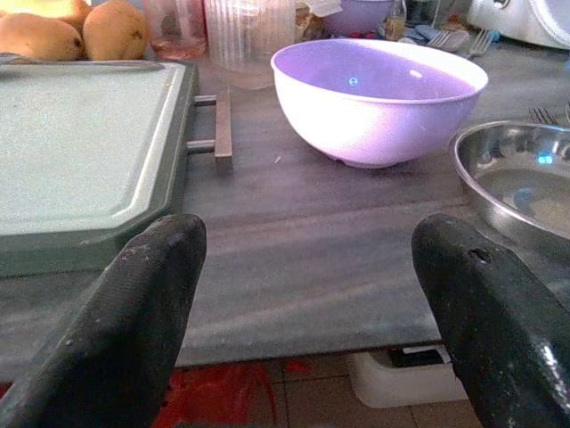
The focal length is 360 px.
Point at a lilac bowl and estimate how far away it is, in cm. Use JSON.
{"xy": [372, 102], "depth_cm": 19.4}
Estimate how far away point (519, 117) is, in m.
0.34
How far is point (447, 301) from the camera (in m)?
0.08
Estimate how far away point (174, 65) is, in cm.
37.8
